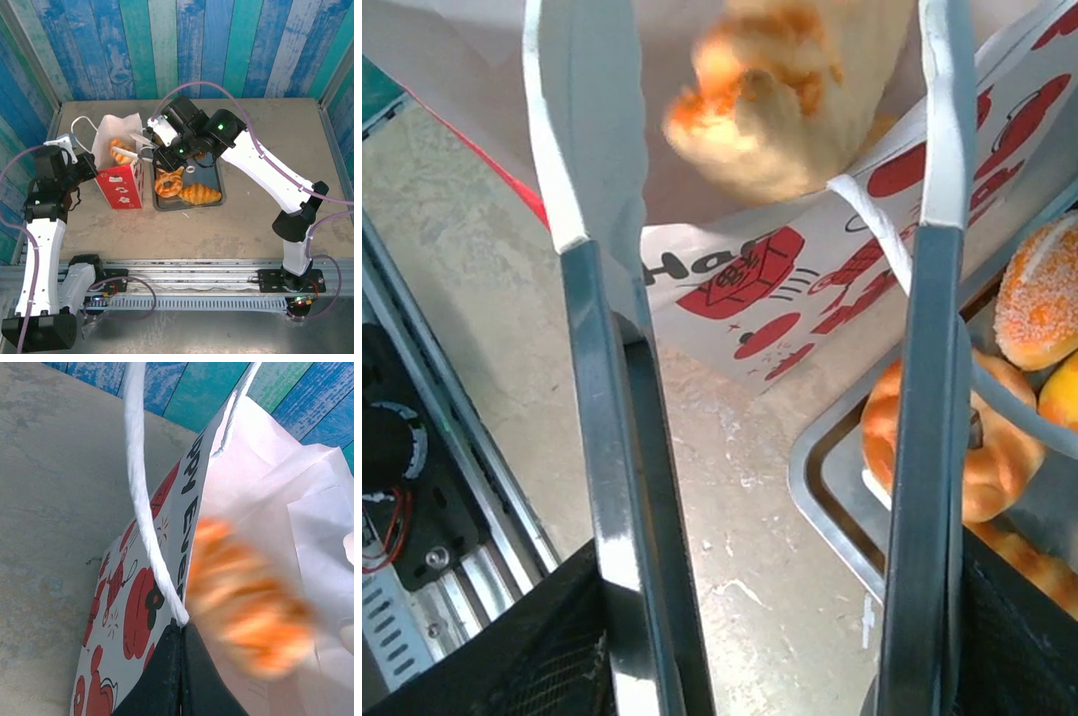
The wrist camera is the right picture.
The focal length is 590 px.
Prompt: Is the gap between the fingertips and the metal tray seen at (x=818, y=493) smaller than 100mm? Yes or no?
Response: no

